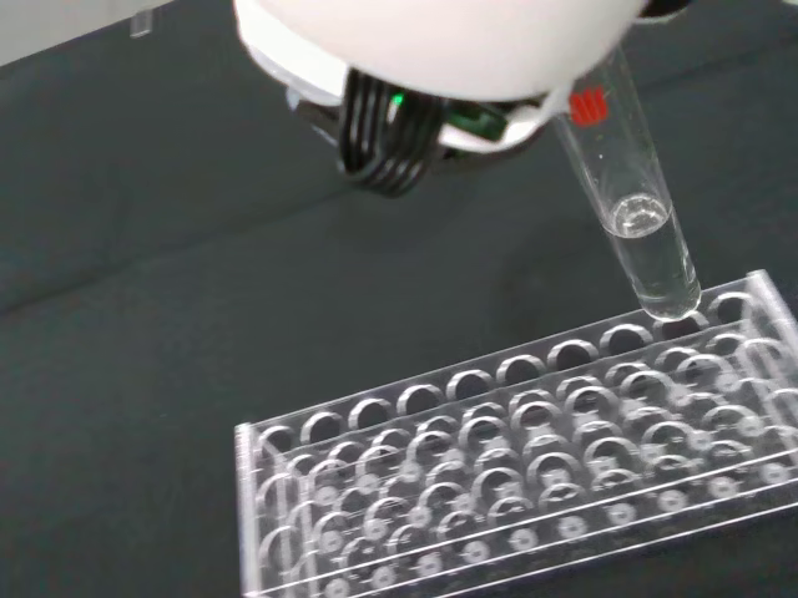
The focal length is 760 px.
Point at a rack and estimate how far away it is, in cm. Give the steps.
Location: (524, 480)
Opposite edges: (490, 355), (551, 570)
Apparent size = √((551 − 490)² + (570 − 355)²) = 223 px
Physical size ≈ 10.9 cm
Distance from the camera = focal length × physical size ÷ apparent size = 760 × 10.9 ÷ 223 = 37.1 cm
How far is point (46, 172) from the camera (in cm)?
64.4
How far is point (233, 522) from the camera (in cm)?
41.6
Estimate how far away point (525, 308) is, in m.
0.440
